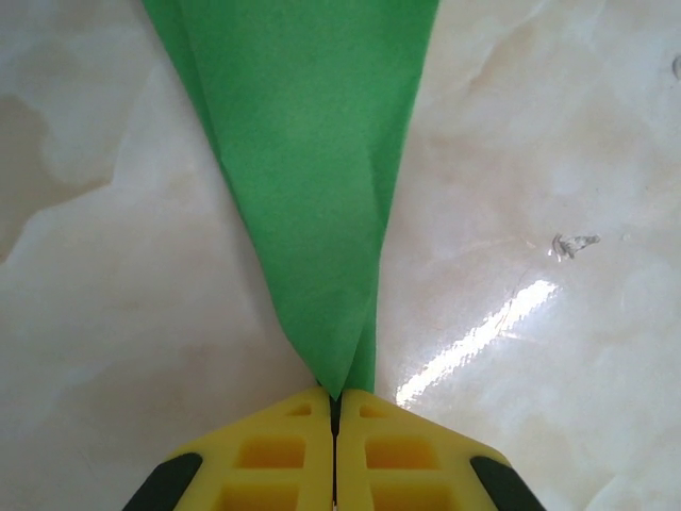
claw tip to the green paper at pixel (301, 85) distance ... 3 inches
